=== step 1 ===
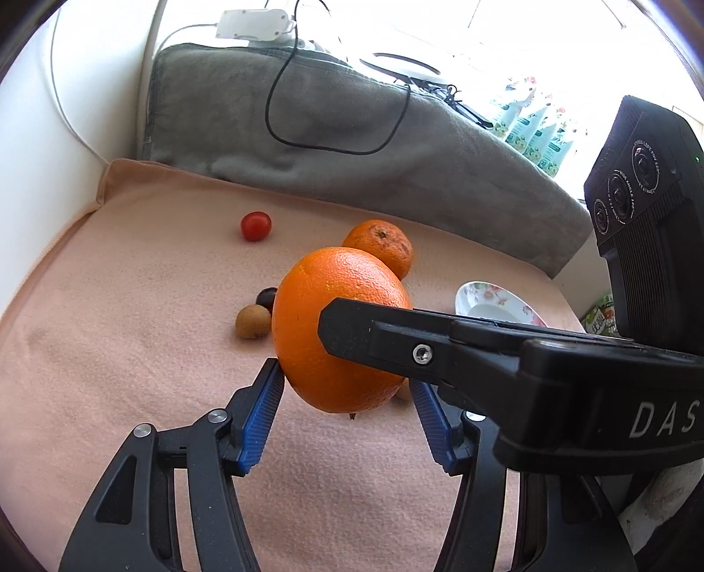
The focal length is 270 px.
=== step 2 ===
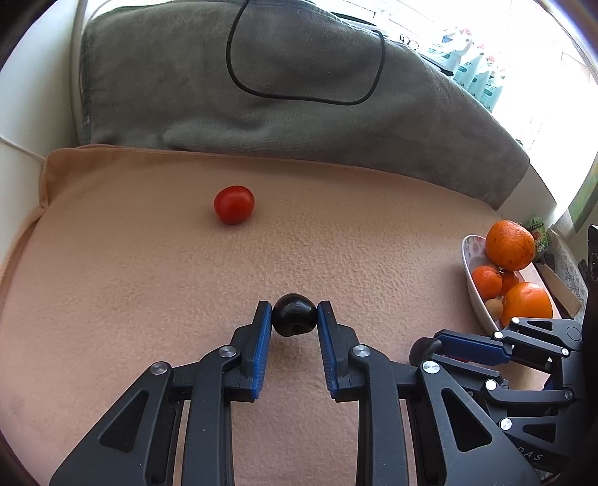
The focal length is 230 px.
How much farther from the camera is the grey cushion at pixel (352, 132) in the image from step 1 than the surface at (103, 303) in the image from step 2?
17.8 cm

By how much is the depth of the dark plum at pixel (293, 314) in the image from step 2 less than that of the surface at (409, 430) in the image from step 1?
5.6 cm

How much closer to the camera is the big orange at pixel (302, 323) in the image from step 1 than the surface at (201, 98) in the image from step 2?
8.8 cm

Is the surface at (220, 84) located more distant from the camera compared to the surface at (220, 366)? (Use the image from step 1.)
yes

